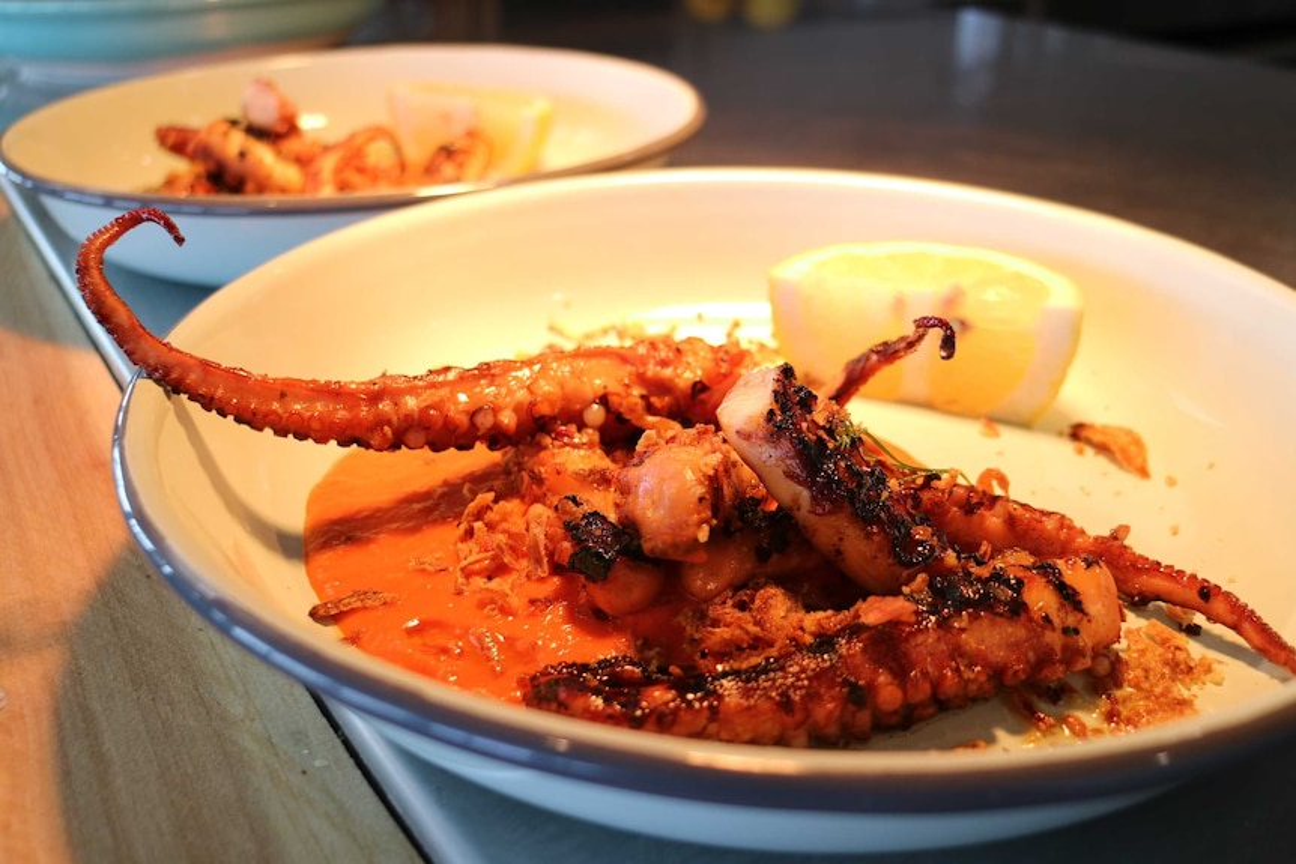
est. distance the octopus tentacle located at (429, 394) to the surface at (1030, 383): 13.5 centimeters
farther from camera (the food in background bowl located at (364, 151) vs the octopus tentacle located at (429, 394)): the food in background bowl
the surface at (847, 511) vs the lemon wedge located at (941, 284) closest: the surface at (847, 511)
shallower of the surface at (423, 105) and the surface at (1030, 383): the surface at (1030, 383)
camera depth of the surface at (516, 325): 37.1 centimeters
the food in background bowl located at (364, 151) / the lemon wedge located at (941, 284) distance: 18.7 centimeters
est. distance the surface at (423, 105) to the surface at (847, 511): 28.5 centimeters
